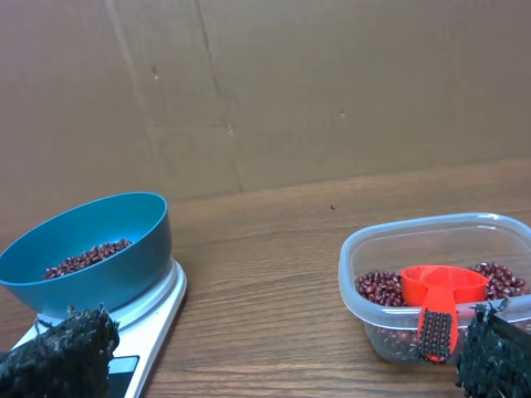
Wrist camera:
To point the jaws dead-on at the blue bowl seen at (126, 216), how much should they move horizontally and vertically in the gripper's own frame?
left by 0.210 meters and down by 0.134 meters

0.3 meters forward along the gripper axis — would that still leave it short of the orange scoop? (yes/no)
no

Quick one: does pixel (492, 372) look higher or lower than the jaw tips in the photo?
lower

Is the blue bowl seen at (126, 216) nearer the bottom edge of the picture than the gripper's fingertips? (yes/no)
no

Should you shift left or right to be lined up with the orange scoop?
right

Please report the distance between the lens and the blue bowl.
0.443 meters

